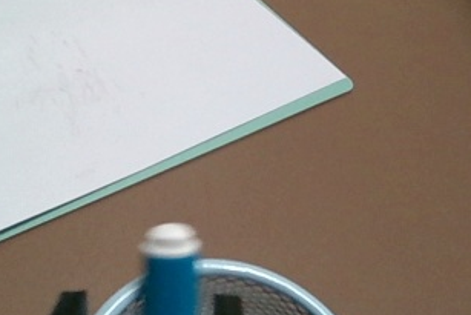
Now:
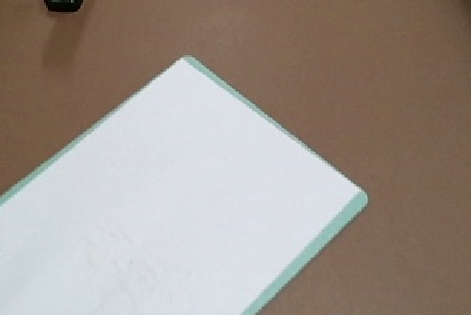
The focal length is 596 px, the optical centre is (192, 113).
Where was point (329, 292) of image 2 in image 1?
[298, 151]
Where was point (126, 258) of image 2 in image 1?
[74, 66]
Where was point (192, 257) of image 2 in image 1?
[151, 83]
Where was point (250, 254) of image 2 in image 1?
[218, 97]
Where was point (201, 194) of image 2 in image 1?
[174, 37]
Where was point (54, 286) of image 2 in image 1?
out of view
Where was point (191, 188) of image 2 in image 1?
[163, 30]
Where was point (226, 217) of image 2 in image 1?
[197, 61]
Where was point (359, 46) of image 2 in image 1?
out of view
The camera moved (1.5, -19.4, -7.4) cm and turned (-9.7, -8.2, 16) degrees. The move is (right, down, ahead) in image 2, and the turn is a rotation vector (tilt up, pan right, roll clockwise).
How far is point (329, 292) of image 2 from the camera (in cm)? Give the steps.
Same point in image 1: (298, 151)
Lens distortion: small
With the camera's turn undone = (298, 151) rotated by (9.7, 8.2, -16) degrees = (382, 6)
Parallax in y = 6 - 292 = -286 px
Pixels from centre = 6 - 113 = -107 px
Depth = (focal length · move down - pixels from centre · move ahead) / parallax = (596 · (-19.4) - (-107) · (-7.4)) / (-286) = (-11562.4 - 791.8) / (-286) = -12354.2 / (-286) = 43.2 cm
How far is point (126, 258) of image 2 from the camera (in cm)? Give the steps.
Same point in image 1: (74, 66)
Lens distortion: small
With the camera's turn undone = (74, 66) rotated by (9.7, 8.2, -16) degrees = (136, -12)
Parallax in y = -12 - 258 = -270 px
Pixels from centre = -12 - 113 = -125 px
Depth = (focal length · move down - pixels from centre · move ahead) / parallax = (596 · (-19.4) - (-125) · (-7.4)) / (-270) = (-11562.4 - 925) / (-270) = -12487.4 / (-270) = 46.2 cm
